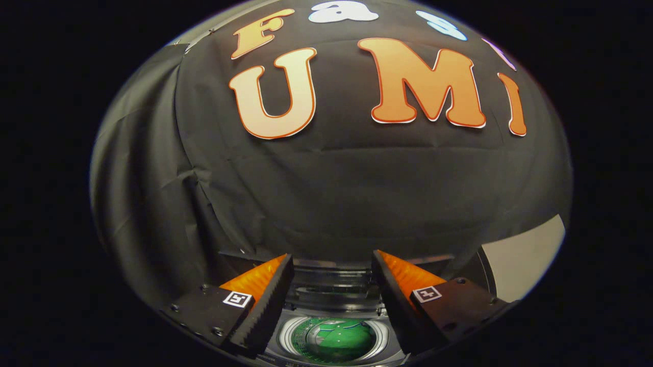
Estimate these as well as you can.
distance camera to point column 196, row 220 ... 47.2 cm
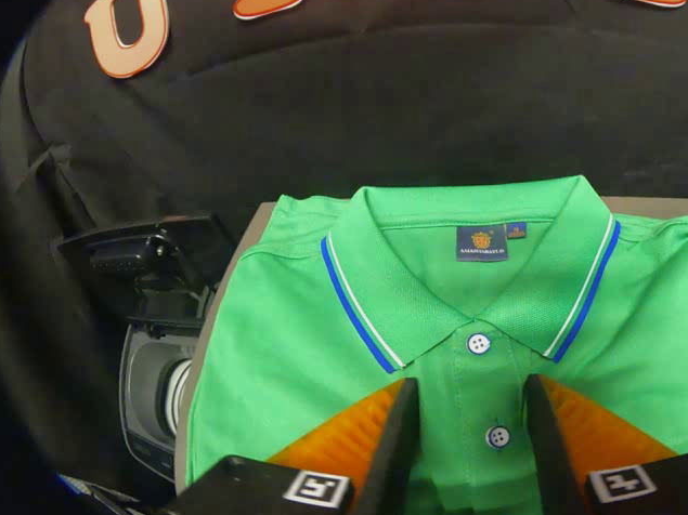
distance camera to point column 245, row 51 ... 48.1 cm
